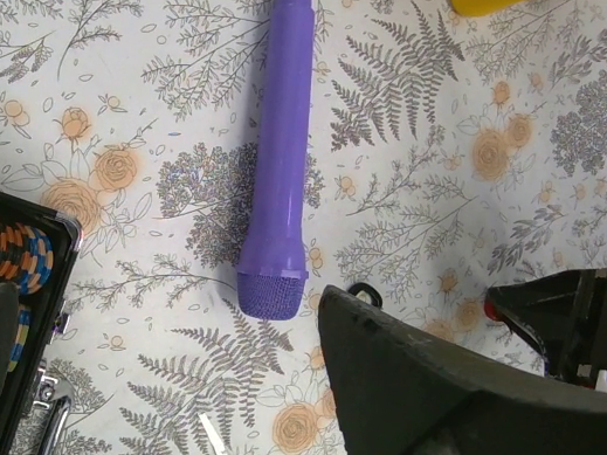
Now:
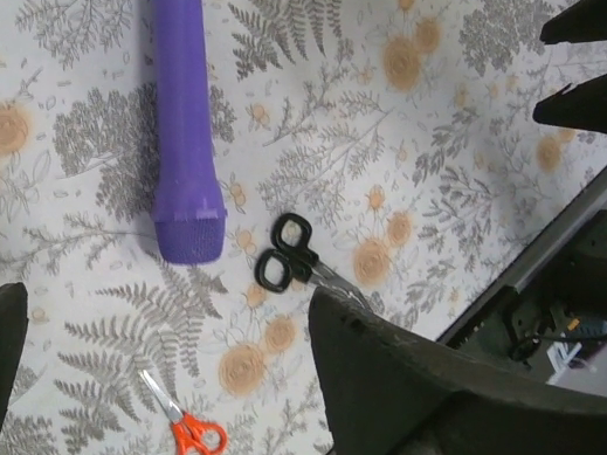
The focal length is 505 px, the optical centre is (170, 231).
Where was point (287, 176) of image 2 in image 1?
[364, 247]
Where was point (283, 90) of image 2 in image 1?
[372, 166]
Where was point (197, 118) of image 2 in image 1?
[291, 180]
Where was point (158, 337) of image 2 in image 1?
[221, 382]
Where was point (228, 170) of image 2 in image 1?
[310, 233]
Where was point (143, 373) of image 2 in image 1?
[202, 415]
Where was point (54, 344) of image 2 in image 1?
[126, 372]
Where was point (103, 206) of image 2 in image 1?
[191, 250]
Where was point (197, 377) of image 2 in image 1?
[251, 427]
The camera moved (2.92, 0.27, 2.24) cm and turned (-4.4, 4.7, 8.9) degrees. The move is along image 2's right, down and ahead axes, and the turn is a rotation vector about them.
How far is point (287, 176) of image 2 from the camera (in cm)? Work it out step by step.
Match in image 1: (364, 247)
Lens distortion: small
With the camera's turn undone = (364, 247) rotated by (4.4, -4.7, -8.9) degrees = (316, 182)
Shift in x = 316 - 287 = 29 px
Pixels from centre = 316 - 170 = 146 px
Depth = (focal length * move right - pixels from centre * move ahead) / shift = (505 * 2.92 - 146 * 2.24) / 29 = (1474.6 - 327.04) / 29 = 1147.56 / 29 = 39.6 cm
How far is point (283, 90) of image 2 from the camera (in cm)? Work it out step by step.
Match in image 1: (372, 166)
Lens distortion: small
With the camera's turn undone = (372, 166) rotated by (4.4, -4.7, -8.9) degrees = (313, 102)
Shift in x = 313 - 283 = 30 px
Pixels from centre = 313 - 170 = 143 px
Depth = (focal length * move right - pixels from centre * move ahead) / shift = (505 * 2.92 - 143 * 2.24) / 30 = (1474.6 - 320.32) / 30 = 1154.28 / 30 = 38.5 cm
